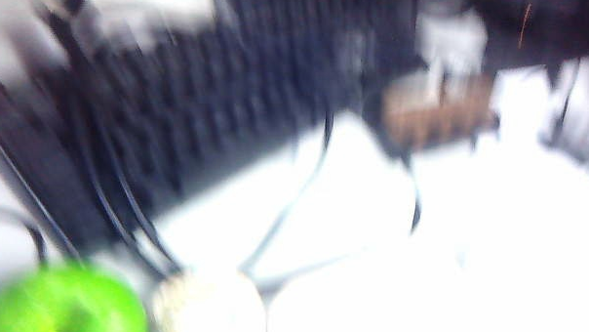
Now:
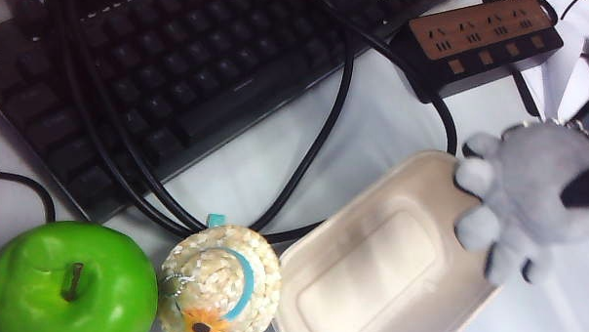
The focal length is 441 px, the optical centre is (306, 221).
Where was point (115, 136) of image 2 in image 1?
[112, 179]
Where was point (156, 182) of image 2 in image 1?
[147, 221]
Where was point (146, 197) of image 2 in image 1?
[134, 237]
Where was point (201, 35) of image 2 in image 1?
[198, 90]
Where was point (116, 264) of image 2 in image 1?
[113, 304]
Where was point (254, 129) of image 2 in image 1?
[238, 177]
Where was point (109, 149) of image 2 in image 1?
[106, 191]
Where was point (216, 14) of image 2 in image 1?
[213, 72]
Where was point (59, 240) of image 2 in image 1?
[60, 279]
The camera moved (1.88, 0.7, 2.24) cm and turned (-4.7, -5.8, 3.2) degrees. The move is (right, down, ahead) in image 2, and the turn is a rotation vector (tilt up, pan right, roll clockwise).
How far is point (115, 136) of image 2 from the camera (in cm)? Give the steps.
Same point in image 1: (112, 179)
Lens distortion: small
Without the rotation = (112, 179) rotated by (4.7, 5.8, -3.2) degrees = (159, 154)
Parallax in x = 159 - 115 = 44 px
Pixels from centre = 159 - 306 = -147 px
Depth = (focal length × move right - pixels from centre × move ahead) / parallax = (441 × 1.88 - (-147) × 2.24) / 44 = (829.08 - (-329.28)) / 44 = 1158.36 / 44 = 26.3 cm
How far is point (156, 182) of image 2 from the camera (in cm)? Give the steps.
Same point in image 1: (147, 221)
Lens distortion: small
Without the rotation = (147, 221) rotated by (4.7, 5.8, -3.2) degrees = (195, 193)
Parallax in x = 195 - 156 = 39 px
Pixels from centre = 195 - 306 = -111 px
Depth = (focal length × move right - pixels from centre × move ahead) / parallax = (441 × 1.88 - (-111) × 2.24) / 39 = (829.08 - (-248.64)) / 39 = 1077.72 / 39 = 27.6 cm
